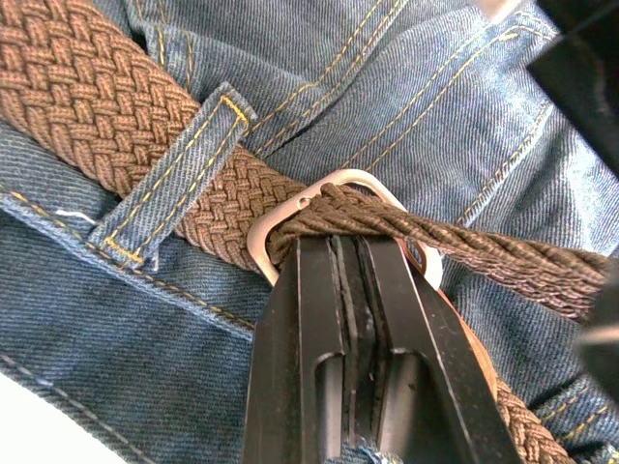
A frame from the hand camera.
Tell me if pixel column 387, row 225 is nearer to the camera than 10 cm. Write 1 for yes and 0 for no.
1
Point to a silver buckle, then give the depth in centimeters.
column 280, row 223, 9 cm
Where along the depth axis is pixel column 73, row 428, counting from the camera (centimeters)? Round it.
The depth is 8 cm.
